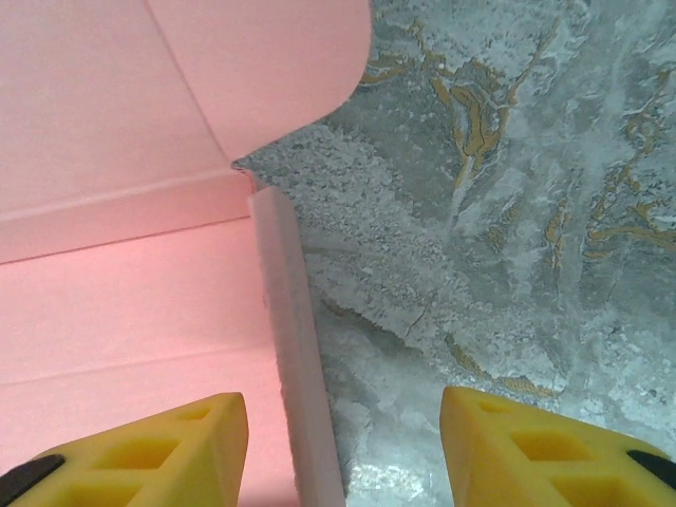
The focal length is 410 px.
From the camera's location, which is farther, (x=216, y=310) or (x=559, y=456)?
(x=216, y=310)

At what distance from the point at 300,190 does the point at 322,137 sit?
1.8cm

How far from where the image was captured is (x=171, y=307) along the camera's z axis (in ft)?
0.453

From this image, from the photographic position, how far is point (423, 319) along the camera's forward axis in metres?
0.133

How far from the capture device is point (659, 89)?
12.4 cm

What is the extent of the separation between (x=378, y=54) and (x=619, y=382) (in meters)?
0.128

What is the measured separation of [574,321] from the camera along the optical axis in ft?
0.421

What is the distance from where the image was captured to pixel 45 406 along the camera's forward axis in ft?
0.471

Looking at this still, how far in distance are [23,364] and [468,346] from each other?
15.3 cm

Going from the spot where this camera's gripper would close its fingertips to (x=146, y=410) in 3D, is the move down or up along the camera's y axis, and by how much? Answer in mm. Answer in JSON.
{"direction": "down", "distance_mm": 18}

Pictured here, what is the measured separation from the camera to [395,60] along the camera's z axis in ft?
0.429

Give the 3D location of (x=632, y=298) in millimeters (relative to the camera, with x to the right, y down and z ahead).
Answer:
(91, 14, 127)

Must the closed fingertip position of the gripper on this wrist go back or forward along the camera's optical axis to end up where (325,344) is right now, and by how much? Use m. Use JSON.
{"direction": "forward", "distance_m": 0.042}

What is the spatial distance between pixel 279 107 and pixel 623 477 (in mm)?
81

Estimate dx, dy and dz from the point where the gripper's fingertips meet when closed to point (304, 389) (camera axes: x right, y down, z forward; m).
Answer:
(-0.009, -0.003, 0.004)

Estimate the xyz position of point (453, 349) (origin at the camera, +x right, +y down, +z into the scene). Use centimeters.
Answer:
(3.7, 3.0, 13.2)

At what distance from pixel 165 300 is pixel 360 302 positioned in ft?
0.215

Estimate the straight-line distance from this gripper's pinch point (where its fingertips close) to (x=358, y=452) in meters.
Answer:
0.053

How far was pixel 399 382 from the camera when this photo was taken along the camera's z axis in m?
0.134

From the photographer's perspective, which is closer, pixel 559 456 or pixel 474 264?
pixel 559 456

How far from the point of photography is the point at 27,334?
0.469ft

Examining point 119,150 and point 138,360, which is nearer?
point 119,150

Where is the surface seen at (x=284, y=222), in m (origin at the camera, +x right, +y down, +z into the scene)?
(-0.014, -0.008, 0.107)

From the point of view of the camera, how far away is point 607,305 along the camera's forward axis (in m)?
0.127
